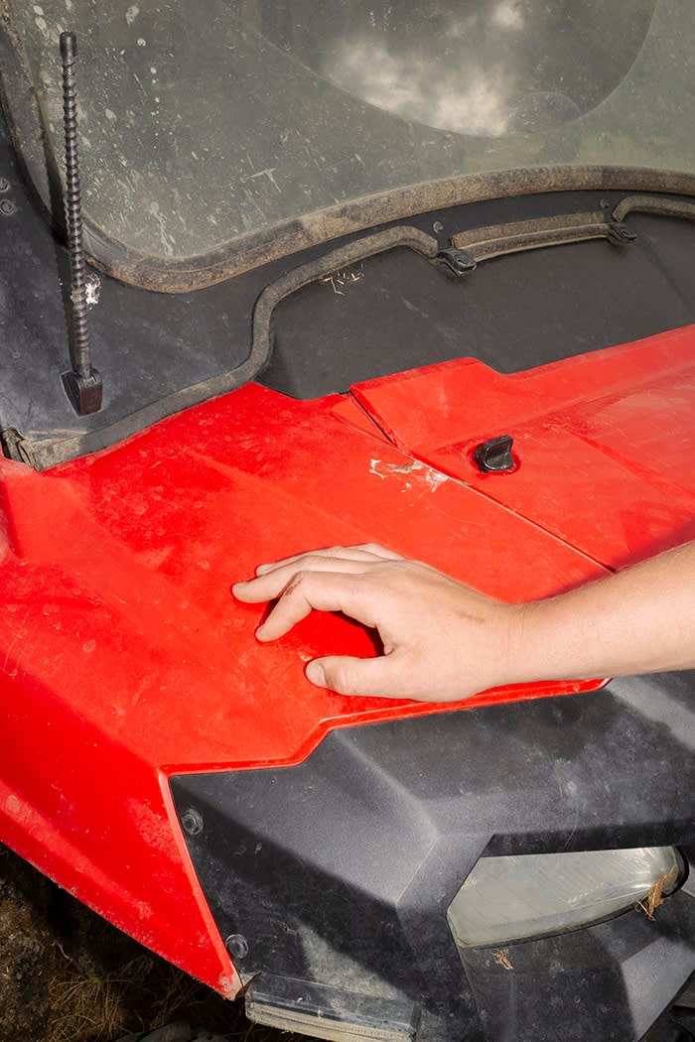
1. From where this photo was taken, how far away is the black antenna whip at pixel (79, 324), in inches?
About 46.8 in.
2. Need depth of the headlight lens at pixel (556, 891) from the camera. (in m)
About 1.151 m.
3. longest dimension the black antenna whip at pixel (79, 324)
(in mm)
About 262 mm.
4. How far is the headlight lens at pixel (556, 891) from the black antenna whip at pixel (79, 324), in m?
About 0.507 m.
